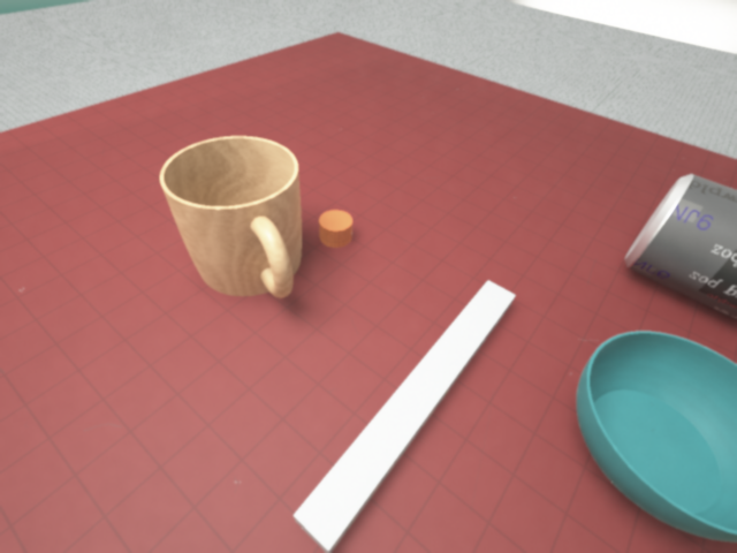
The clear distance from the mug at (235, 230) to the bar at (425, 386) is 74 mm.
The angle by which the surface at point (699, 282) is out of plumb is 12 degrees.
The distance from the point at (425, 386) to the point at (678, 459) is 119 mm.
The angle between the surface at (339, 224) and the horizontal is 1 degree.
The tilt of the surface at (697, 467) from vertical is 90 degrees.
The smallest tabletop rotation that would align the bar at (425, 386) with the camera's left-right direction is 51 degrees.
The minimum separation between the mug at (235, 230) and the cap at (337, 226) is 15 mm.
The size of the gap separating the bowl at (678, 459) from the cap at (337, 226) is 158 mm.
